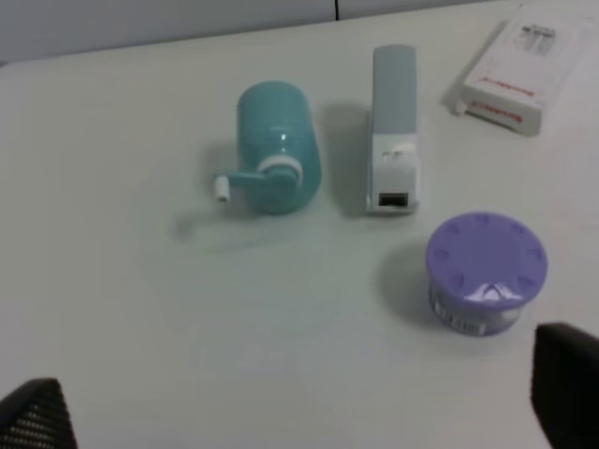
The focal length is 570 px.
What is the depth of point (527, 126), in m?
0.510
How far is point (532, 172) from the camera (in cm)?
48.9
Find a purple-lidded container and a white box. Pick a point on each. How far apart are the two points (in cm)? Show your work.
Purple-lidded container: at (485, 259), depth ≈ 37.3 cm
White box: at (512, 86), depth ≈ 51.4 cm
Gap in the image plane ≈ 16.3 cm
Depth gap = 51.4 - 37.3 = 14.1 cm
Straight-line distance = √(gap in the image plane² + depth gap²) = √(16.3² + 14.1²) = 21.6 cm
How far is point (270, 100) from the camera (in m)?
0.439
